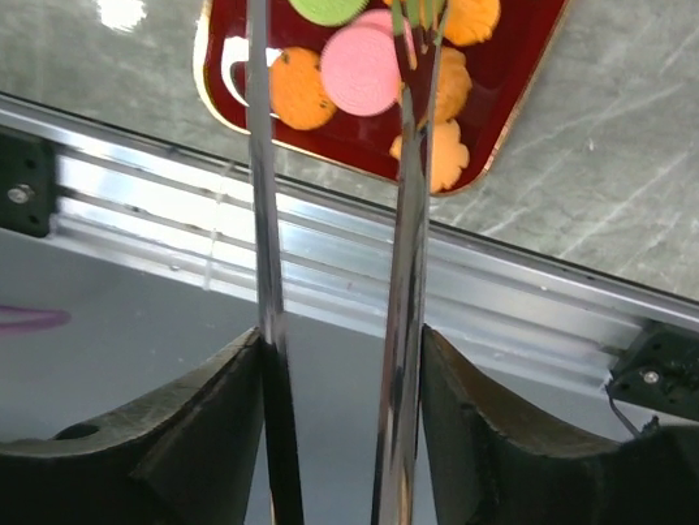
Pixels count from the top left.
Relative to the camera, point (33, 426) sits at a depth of 18 in.
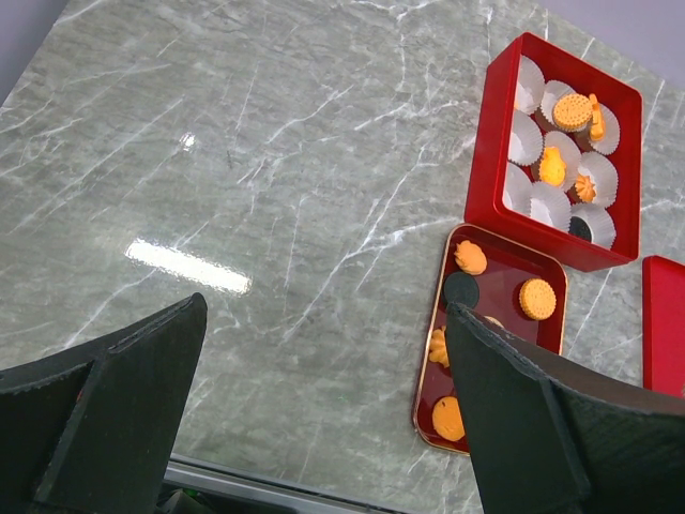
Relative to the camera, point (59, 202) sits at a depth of 14 in.
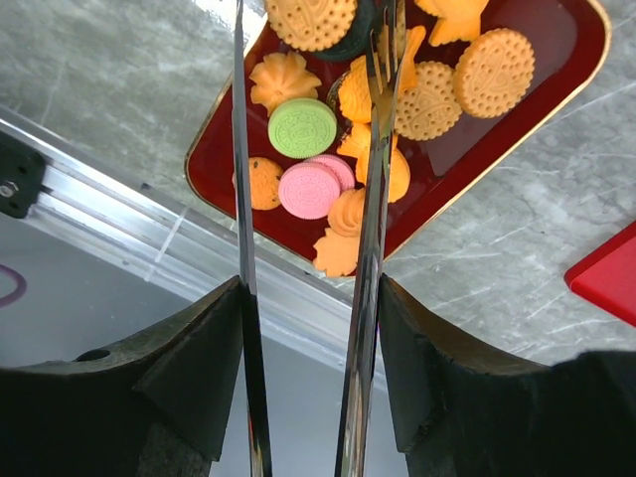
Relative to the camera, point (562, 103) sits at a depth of 9 in.
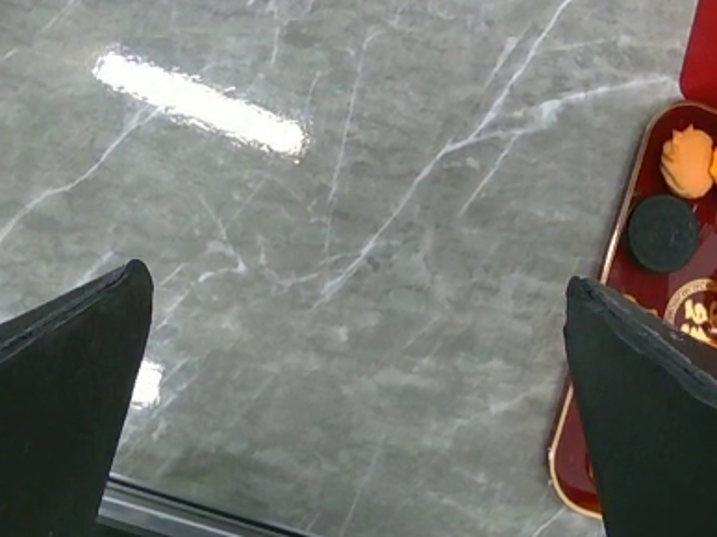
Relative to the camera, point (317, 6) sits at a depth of 15 in.
